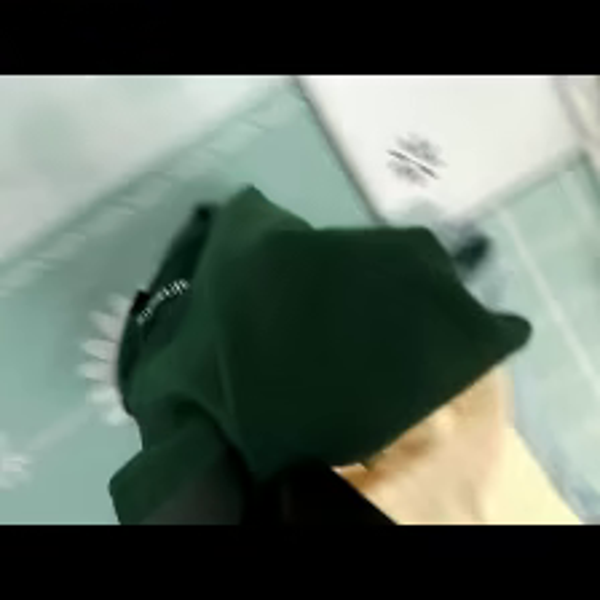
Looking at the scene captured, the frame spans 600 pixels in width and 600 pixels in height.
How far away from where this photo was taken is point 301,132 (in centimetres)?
45.9

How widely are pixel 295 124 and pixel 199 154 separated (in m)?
0.075

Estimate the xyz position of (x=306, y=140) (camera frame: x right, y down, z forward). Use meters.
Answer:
(0.035, -0.145, 0.460)

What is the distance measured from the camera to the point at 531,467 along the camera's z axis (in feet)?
1.584

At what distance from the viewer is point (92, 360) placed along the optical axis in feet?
1.547

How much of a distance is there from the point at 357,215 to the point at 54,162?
0.231 m

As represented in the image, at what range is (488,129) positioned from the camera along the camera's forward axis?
454 millimetres

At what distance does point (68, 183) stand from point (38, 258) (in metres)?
0.061

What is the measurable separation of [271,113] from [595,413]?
34.3 centimetres

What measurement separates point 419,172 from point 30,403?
0.341m

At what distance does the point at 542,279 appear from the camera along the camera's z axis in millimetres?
472

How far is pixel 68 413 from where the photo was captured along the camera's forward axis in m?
0.473

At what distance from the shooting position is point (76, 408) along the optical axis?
47.3 cm

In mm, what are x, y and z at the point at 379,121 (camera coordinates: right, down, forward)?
(86, -155, 448)

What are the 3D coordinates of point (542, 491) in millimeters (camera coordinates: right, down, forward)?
(221, 124, 483)

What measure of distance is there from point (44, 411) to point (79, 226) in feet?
0.473

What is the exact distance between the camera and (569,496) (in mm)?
490

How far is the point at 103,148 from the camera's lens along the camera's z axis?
46.2 cm
